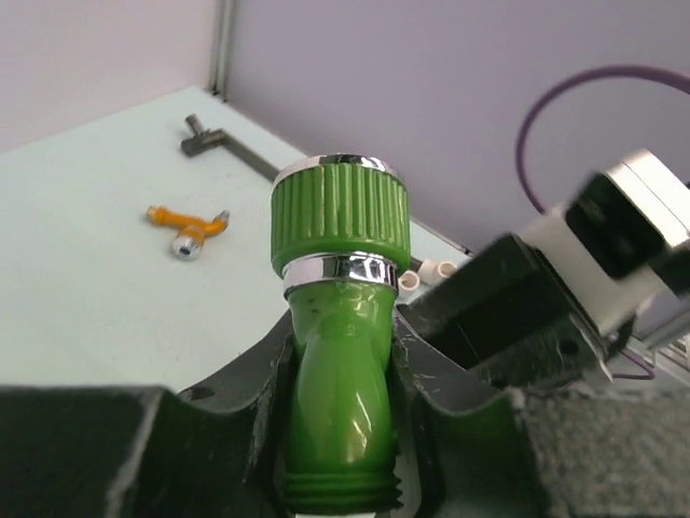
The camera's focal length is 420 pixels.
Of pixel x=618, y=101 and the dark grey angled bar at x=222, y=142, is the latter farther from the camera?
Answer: Yes
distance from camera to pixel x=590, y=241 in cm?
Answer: 18.7 centimetres
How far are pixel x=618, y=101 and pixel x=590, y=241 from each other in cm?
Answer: 56.9 centimetres
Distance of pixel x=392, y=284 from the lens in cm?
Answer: 11.4 centimetres
